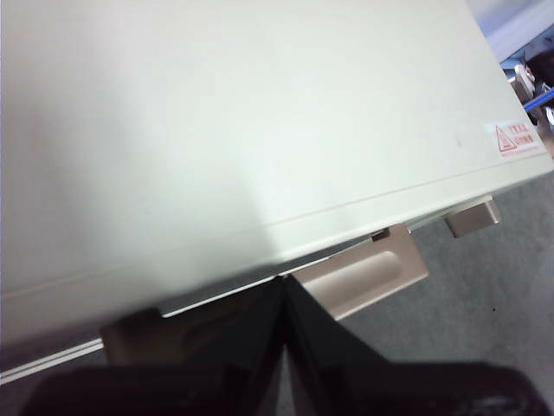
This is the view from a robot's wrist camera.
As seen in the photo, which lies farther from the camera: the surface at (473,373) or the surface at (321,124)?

surface at (321,124)

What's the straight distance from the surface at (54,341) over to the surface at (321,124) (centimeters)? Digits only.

11.3

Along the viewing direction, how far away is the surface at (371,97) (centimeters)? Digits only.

16.9

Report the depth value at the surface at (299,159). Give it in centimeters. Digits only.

14.3

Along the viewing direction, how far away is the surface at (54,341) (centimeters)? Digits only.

11.0

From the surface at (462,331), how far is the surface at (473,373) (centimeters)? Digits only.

45.2

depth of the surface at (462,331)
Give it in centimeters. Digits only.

45.4

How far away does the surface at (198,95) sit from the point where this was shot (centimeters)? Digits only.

13.2

